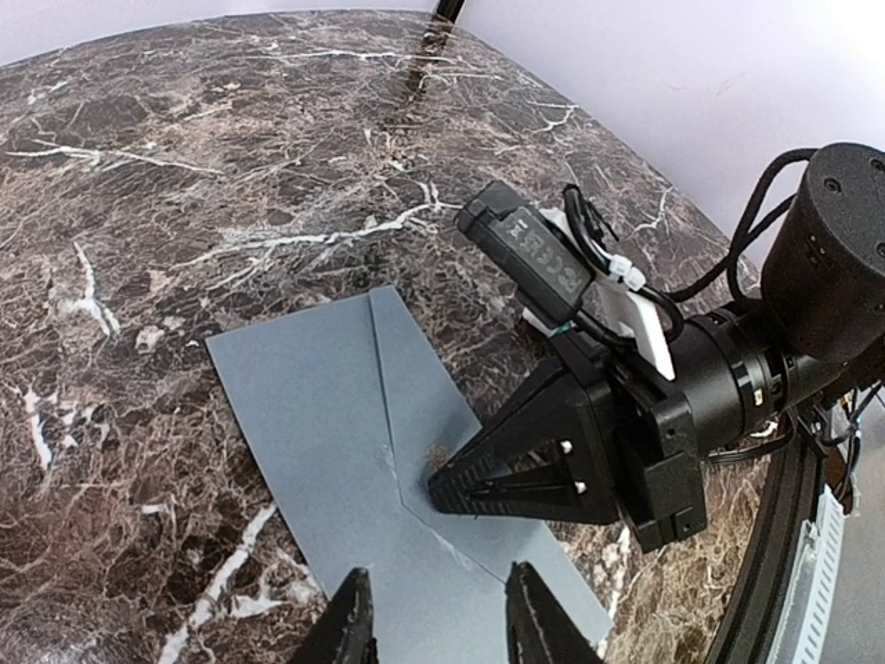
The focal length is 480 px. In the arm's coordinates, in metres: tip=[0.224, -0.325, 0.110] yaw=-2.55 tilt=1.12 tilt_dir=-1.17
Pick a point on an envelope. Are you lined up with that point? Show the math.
Envelope: pixel (346, 400)
Spot straight below the gripper: (350, 613)
Error right in the image ~ -0.008 m
Error up in the image ~ 0.097 m
Image right, in the arm's axes = (cos(yaw), sin(yaw)) = (cos(-2.55), sin(-2.55)) = (-0.830, -0.558)
Image up, in the arm's axes = (-sin(yaw), cos(yaw)) = (0.558, -0.830)
Move = error right * image right + error up * image up = -0.008 * (-0.830, -0.558) + 0.097 * (0.558, -0.830) = (0.061, -0.076) m
Target = tip + move = (0.224, -0.325) + (0.061, -0.076) = (0.285, -0.401) m
Length of the move = sqrt(0.061**2 + (-0.076)**2) = 0.097 m
Lined up (within 0.02 m)? 0.097 >= 0.02, so no
